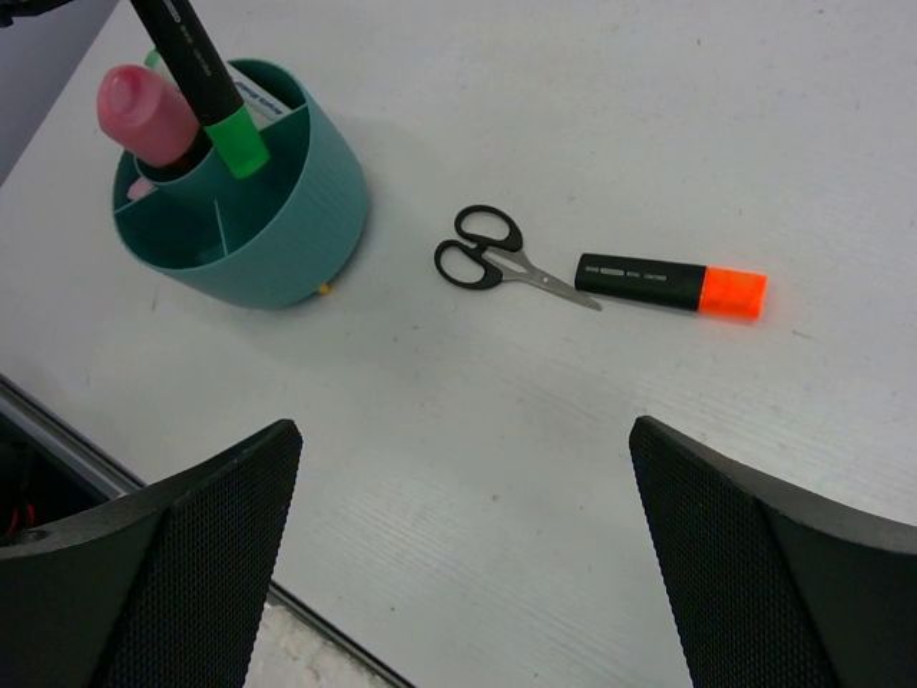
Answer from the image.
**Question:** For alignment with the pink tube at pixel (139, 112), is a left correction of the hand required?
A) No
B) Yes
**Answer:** B) Yes

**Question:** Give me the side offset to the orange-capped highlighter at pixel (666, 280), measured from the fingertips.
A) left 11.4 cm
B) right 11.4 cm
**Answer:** B) right 11.4 cm

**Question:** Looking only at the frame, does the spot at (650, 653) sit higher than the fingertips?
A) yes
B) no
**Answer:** B) no

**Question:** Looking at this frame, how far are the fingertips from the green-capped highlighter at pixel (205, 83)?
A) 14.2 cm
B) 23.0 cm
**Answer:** B) 23.0 cm

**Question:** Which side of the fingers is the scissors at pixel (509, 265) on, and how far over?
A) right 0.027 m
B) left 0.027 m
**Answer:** A) right 0.027 m

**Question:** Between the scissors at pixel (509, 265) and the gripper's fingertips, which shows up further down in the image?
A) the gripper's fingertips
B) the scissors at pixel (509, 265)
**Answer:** A) the gripper's fingertips

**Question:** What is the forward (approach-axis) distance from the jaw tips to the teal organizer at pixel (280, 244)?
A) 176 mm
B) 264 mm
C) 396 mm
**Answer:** A) 176 mm

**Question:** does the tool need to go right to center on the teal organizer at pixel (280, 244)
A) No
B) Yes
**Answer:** A) No

